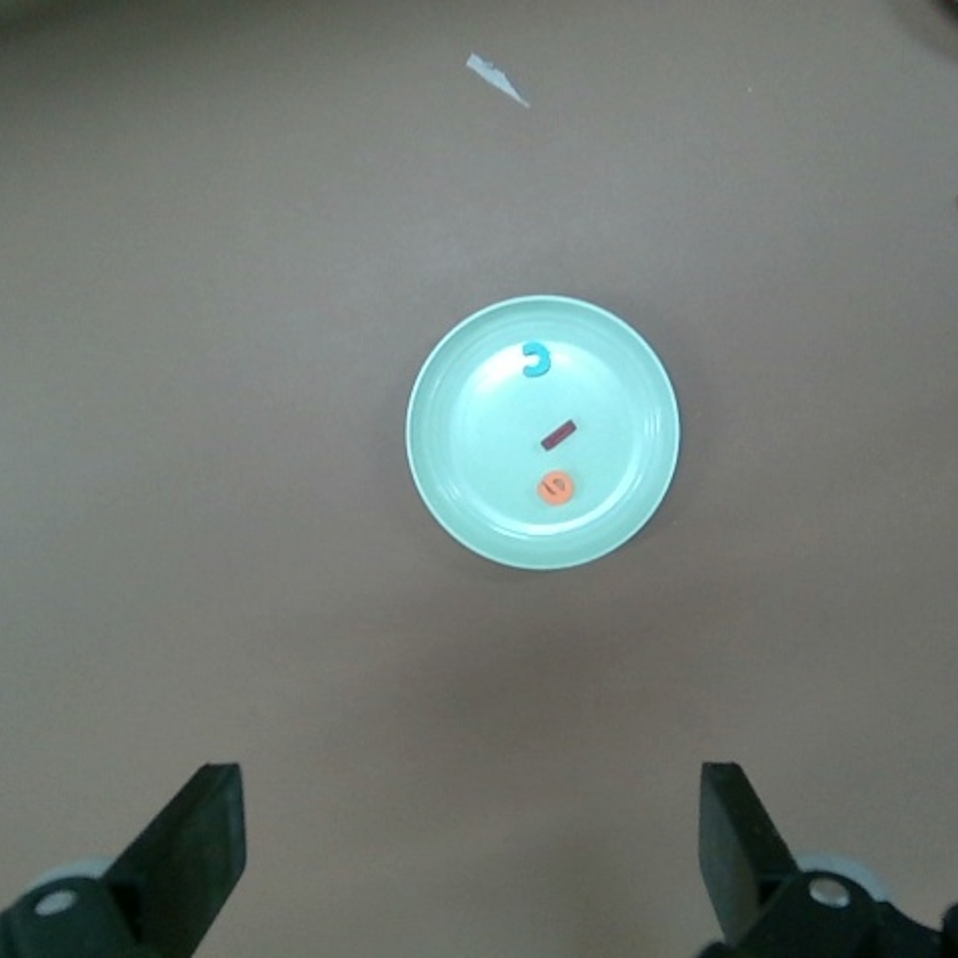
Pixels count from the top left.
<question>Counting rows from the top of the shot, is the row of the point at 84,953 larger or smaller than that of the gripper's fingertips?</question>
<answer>Larger.</answer>
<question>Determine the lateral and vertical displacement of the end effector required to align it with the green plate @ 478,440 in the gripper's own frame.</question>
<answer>Left 2.4 cm, up 6.1 cm.</answer>
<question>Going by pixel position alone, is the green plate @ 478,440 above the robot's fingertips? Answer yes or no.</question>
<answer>Yes.</answer>
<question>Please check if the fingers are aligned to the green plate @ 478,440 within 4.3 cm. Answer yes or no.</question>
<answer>No.</answer>
